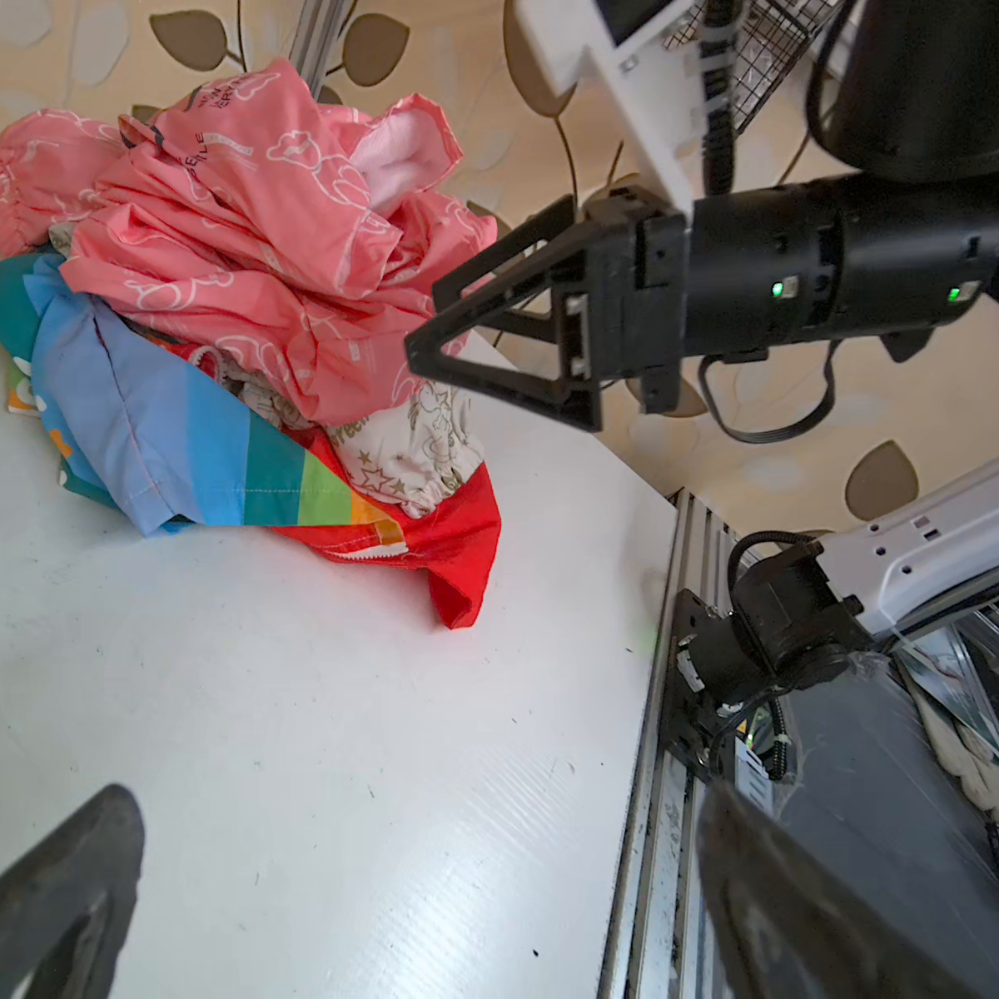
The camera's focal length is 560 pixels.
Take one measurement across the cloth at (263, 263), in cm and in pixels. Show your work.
Physical size ≈ 19.4 cm
Opposite edges: (220, 348), (344, 107)
Apparent size = √((344 - 220)² + (348 - 107)²) = 271 px
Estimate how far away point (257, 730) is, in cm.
29.7
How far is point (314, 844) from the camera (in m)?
0.278
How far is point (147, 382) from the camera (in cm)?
31.6
